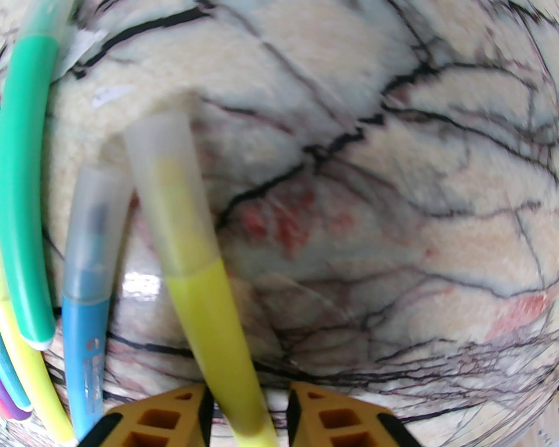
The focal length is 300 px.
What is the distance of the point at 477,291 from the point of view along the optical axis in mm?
83

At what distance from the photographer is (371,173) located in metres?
0.07

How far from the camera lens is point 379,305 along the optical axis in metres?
0.08

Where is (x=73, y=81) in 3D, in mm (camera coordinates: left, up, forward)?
(50, 40, 62)

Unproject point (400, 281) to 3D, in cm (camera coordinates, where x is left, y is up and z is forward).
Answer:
(-4.5, -1.7, 8.0)

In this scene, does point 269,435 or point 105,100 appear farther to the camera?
point 269,435

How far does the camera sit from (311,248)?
0.251 ft

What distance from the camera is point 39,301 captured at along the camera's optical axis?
6.9 centimetres

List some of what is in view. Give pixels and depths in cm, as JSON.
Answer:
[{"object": "yellow pen", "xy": [218, 332], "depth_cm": 6.9}, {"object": "counter", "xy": [393, 174], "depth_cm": 7.1}, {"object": "blue pen", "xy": [85, 349], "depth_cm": 7.2}]

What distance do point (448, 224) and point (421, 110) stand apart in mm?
36

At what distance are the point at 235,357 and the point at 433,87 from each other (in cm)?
9.4

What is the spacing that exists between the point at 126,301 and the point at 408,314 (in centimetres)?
9.0

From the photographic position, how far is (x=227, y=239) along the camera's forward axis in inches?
2.97

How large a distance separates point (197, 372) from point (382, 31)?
0.12m

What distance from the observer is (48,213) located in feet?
0.24

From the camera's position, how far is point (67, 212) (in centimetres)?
7.3

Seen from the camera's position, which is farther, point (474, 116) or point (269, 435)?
point (269, 435)
